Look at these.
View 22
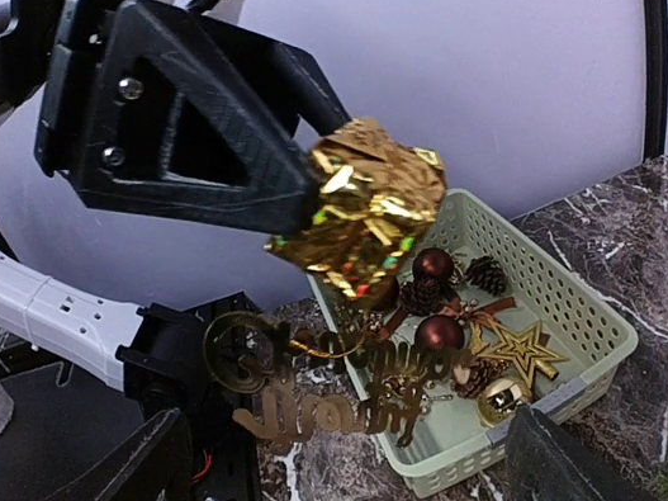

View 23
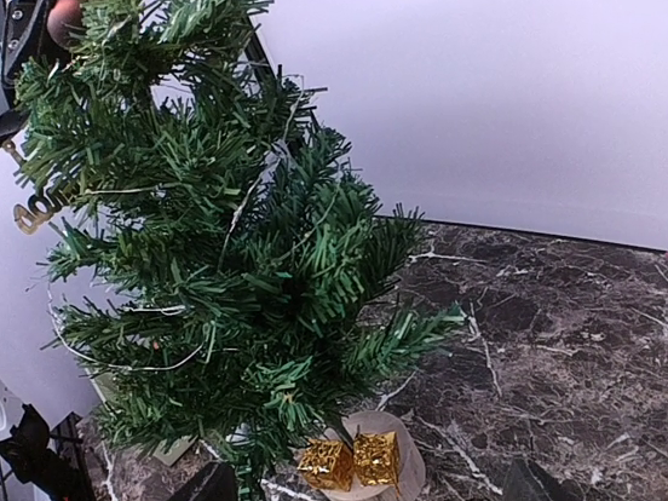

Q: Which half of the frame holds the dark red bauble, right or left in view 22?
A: right
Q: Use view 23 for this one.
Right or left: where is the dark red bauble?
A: left
